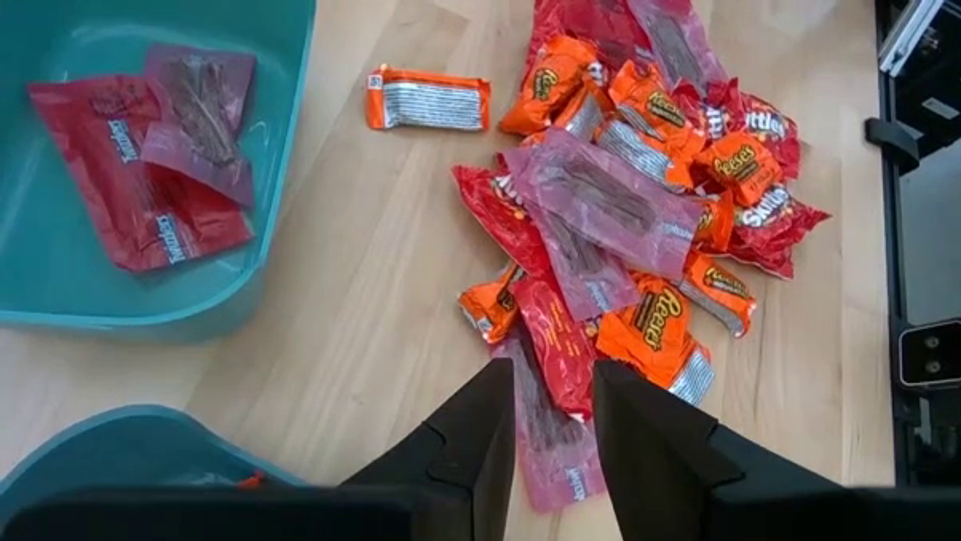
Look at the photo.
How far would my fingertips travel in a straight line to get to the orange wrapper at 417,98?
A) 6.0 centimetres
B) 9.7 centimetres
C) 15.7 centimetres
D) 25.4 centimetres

D) 25.4 centimetres

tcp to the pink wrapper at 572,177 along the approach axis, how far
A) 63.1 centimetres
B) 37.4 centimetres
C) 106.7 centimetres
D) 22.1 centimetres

D) 22.1 centimetres

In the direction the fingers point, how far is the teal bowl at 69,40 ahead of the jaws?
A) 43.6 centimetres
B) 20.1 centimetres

B) 20.1 centimetres

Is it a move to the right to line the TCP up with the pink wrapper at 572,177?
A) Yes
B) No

A) Yes

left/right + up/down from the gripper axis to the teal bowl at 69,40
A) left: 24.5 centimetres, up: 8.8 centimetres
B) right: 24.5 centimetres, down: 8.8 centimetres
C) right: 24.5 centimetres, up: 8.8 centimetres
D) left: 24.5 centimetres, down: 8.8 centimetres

A) left: 24.5 centimetres, up: 8.8 centimetres

